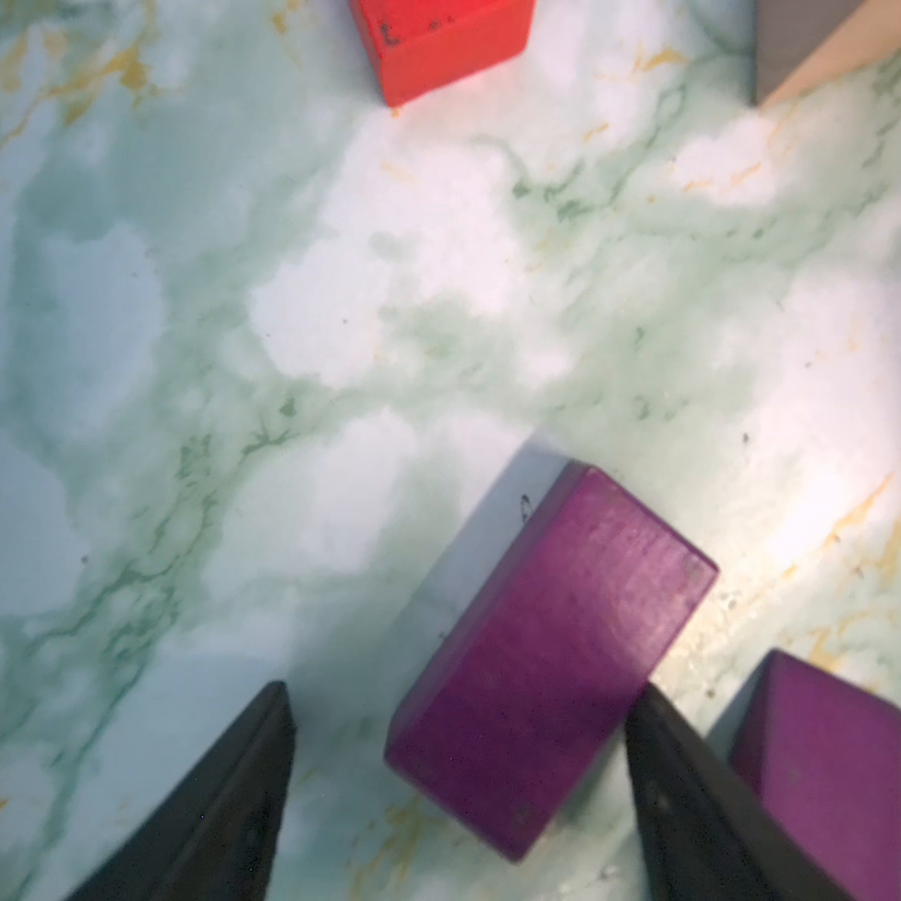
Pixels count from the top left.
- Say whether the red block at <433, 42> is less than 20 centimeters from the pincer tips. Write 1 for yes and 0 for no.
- 1
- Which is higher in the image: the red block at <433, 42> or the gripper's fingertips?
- The red block at <433, 42>.
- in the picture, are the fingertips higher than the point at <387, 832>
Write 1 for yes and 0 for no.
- 1.
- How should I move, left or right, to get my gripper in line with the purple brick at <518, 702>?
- Right.
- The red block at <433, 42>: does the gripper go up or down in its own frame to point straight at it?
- Up.
